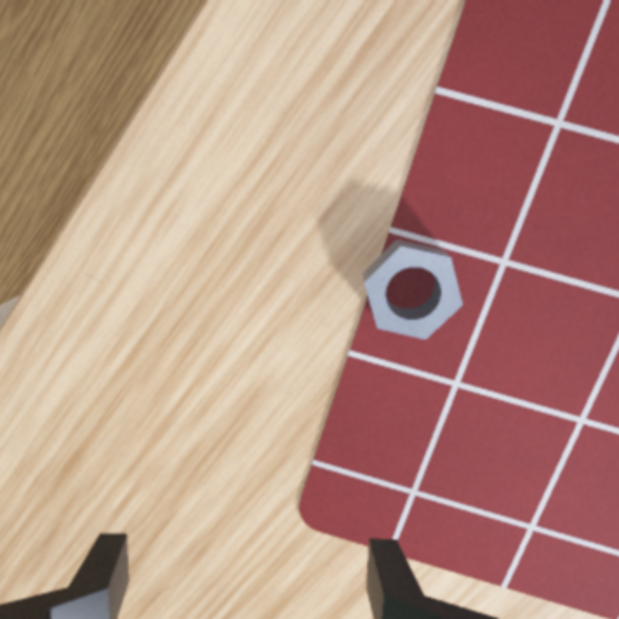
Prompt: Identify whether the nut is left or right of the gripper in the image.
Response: From what I can see, right.

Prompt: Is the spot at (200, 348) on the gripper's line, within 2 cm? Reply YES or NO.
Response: NO

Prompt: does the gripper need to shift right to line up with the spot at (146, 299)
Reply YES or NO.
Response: NO

